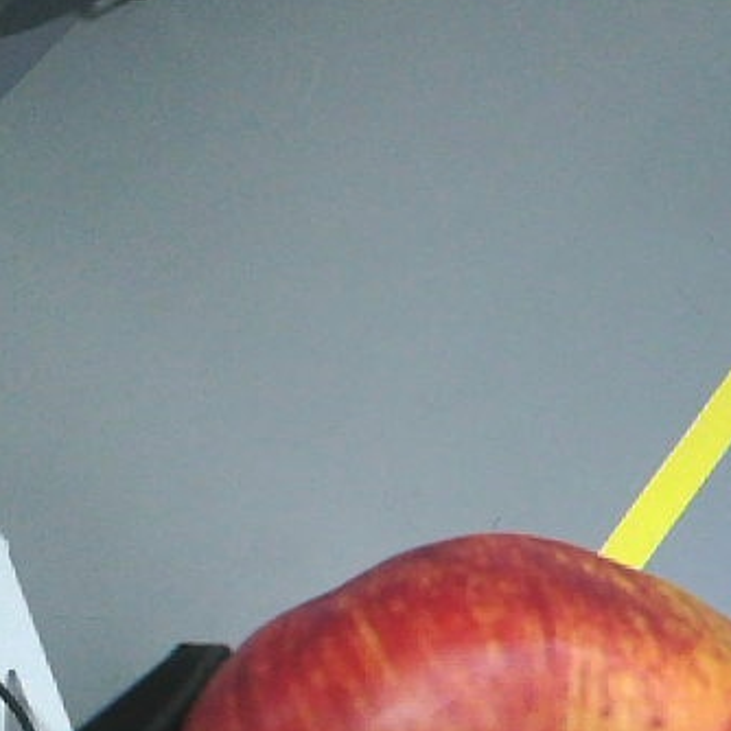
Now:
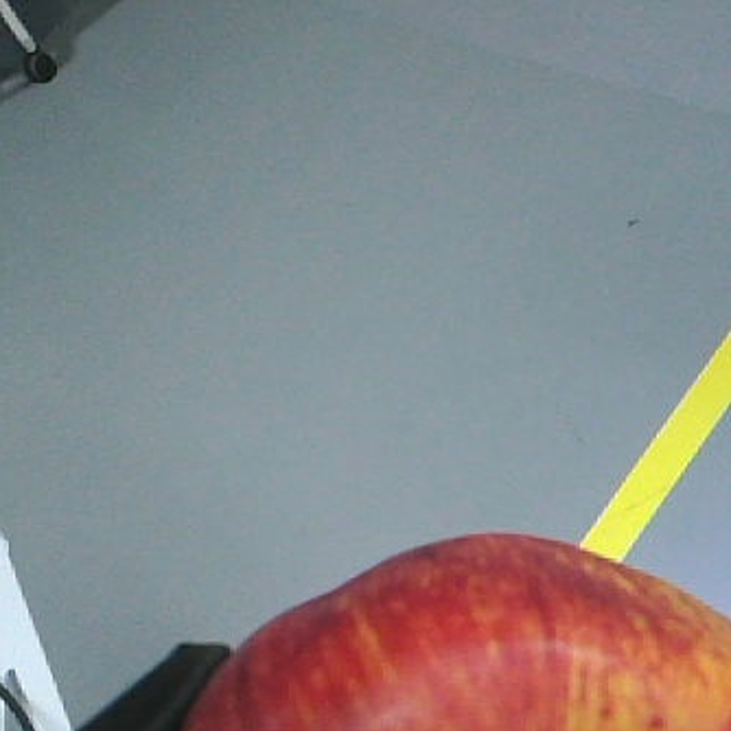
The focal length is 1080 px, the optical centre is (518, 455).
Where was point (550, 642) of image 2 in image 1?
moved
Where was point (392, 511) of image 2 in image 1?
[513, 382]
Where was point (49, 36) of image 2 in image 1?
out of view
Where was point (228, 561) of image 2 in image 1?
[350, 432]
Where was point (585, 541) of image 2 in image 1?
[709, 404]
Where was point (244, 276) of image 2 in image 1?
[352, 172]
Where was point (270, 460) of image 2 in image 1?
[387, 339]
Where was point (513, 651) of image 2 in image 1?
moved
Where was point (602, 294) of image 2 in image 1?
[718, 175]
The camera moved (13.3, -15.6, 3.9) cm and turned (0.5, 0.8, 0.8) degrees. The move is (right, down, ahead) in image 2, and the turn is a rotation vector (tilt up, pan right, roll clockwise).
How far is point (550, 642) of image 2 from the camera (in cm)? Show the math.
Same point in image 1: it moved, so can't triangulate
Depth ≈ 9.6 cm
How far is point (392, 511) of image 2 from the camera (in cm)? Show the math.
Same point in image 1: (513, 382)
Lens distortion: small
With the camera's turn undone = (513, 382) rotated by (-0.5, -0.8, -0.8) degrees = (497, 392)
Parallax in y = 392 - 511 = -119 px
Pixels from centre = 392 - 455 = -63 px
Depth = (focal length × move down - pixels from centre × move ahead) / parallax = (1080 × (-15.6) - (-63) × 3.9) / (-119) = (-16848 - (-245.7)) / (-119) = -16602.3 / (-119) = 139.5 cm
